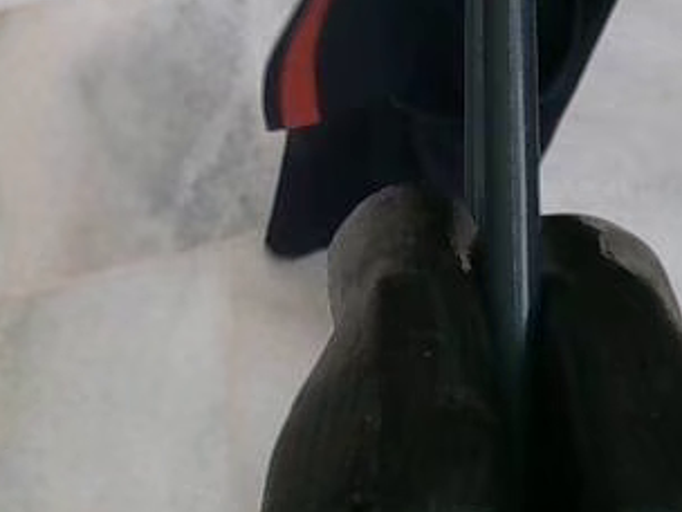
Depth difference? the point at (x=232, y=414) vs. the point at (x=591, y=328).
A: 1.453 metres B: 0.682 metres C: 0.995 metres D: 2.120 metres
-> B
How far is the point at (x=485, y=102) from me, looking through this camera?
A: 0.083 metres B: 0.056 metres
-> A
I want to know how far the point at (x=149, y=32) is from the point at (x=232, y=414).
A: 0.336 metres B: 0.153 metres
-> A
Of the two, the point at (x=149, y=32) and the point at (x=501, y=115), which one is farther back?
A: the point at (x=149, y=32) B: the point at (x=501, y=115)
-> A
Is it more than 1 metre from the camera to the point at (x=37, y=463)?
A: No B: Yes
-> A
